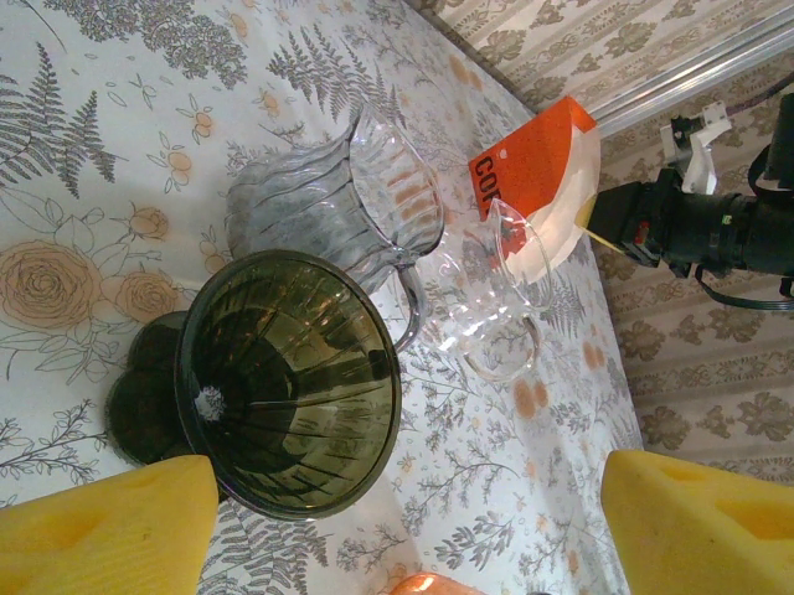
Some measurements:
Q: whats the distance to the orange-edged filter pack at (527, 155) from the gripper fingers
Reply in plain English.
A: Measured from the fingertips, the orange-edged filter pack at (527, 155) is 0.446 metres away.
Q: How much approach distance remains between the fingertips and the grey ribbed dripper at (329, 205)? Reply in plain English.
A: Along the tool axis, the grey ribbed dripper at (329, 205) sits beyond the tool tip by 0.162 metres.
Q: What side-to-side motion aligns the claw with the grey ribbed dripper at (329, 205)? Reply in plain English.
A: To line the gripper up with the grey ribbed dripper at (329, 205), it needs to move 0.037 metres to the left.
Q: In the wrist image, what vertical offset does the grey ribbed dripper at (329, 205) have from the end effector's pointing axis? Reply in plain English.
A: The vertical component of the grey ribbed dripper at (329, 205)'s offset from the gripper axis, in the wrist image, is 0.010 metres up.
